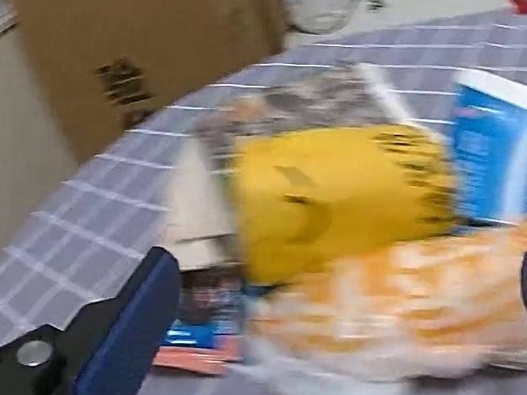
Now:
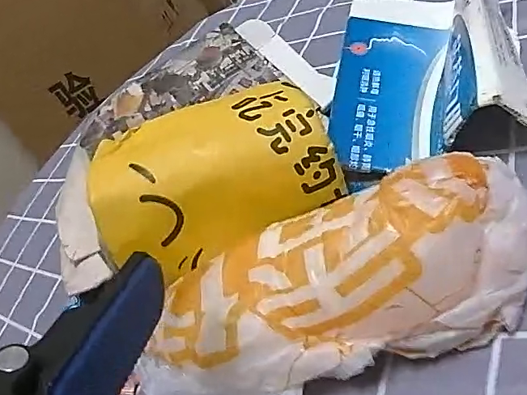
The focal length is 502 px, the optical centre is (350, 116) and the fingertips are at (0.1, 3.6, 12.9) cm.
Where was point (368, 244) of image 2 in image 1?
[500, 269]
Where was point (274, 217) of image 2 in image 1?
[398, 237]
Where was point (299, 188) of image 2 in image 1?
[415, 218]
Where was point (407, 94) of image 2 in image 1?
[505, 160]
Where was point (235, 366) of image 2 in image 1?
[360, 355]
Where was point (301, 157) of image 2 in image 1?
[428, 193]
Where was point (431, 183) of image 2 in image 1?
out of view
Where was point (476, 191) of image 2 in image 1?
out of view
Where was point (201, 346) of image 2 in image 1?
[333, 333]
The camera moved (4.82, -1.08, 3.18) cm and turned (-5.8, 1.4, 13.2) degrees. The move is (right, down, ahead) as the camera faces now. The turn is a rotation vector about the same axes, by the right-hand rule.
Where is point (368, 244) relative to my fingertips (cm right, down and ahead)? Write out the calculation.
Match in image 1: (500, 269)
Lens distortion: too large to triangulate
Depth ≈ 12.6 cm
Right of the camera = (x - centre x) · depth / focal length = (368 - 350) · 12.6 / 502 = 0.5 cm
Down from the camera = (y - centre y) · depth / focal length = (244 - 116) · 12.6 / 502 = 3.2 cm
Offset = (right, down, depth) - fingertips = (0.5, 3.2, 12.6) - (0.1, 3.6, 12.9) = (0.4, -0.4, -0.3) cm
If I closed now, would that point be between the fingertips? yes
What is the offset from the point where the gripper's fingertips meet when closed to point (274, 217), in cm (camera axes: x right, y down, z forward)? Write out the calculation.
Match in image 1: (398, 237)
Lens distortion: small
Without the rotation = (398, 237) rotated by (5.8, -1.4, -13.2) degrees = (405, 172)
Disparity in x = 405 - 274 = 131 px
Pixels from centre = 405 - 350 = 55 px
Depth = (focal length · move right - pixels from centre · move ahead) / disparity = (502 · 4.82 - 55 · 3.18) / 131 = (2419.64 - 174.9) / 131 = 2244.74 / 131 = 17.1 cm
Right of the camera = (x - centre x) · depth / focal length = (274 - 350) · 17.1 / 502 = -2.6 cm
Down from the camera = (y - centre y) · depth / focal length = (217 - 116) · 17.1 / 502 = 3.4 cm
Offset = (right, down, depth) - fingertips = (-2.6, 3.4, 17.1) - (0.1, 3.6, 12.9) = (-2.7, -0.2, 4.2) cm
If I closed now, would that point be between the fingertips? no
